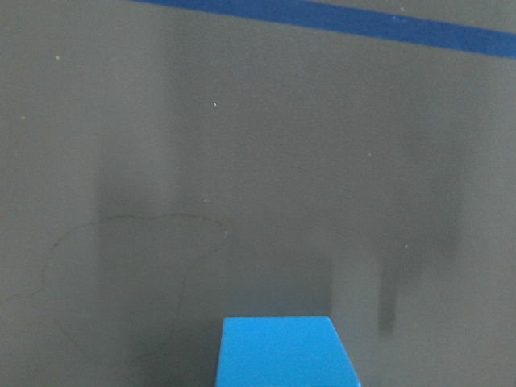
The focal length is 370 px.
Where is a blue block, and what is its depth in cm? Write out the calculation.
Location: (266, 351)
Edges: (220, 351), (345, 351)
Span in the image = 345 - 220 = 125 px
Real span ≈ 4.7 cm
Distance = focal length · real span / span in the image = 370 · 4.7 / 125 = 13.9 cm
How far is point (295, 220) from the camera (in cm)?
16.6
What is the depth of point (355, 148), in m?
0.162
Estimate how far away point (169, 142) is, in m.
0.159
